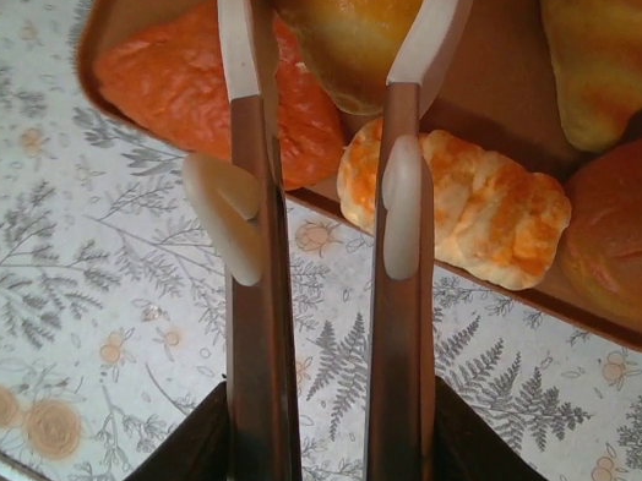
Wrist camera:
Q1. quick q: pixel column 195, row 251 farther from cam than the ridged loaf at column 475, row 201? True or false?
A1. true

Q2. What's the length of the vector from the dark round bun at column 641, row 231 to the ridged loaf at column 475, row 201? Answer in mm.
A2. about 73 millimeters

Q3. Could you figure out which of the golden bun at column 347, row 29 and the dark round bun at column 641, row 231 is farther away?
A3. the dark round bun

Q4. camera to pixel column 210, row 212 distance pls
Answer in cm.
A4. about 7.4 centimeters

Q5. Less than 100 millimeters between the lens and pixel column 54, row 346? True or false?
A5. false

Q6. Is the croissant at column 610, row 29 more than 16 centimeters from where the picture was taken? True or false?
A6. true

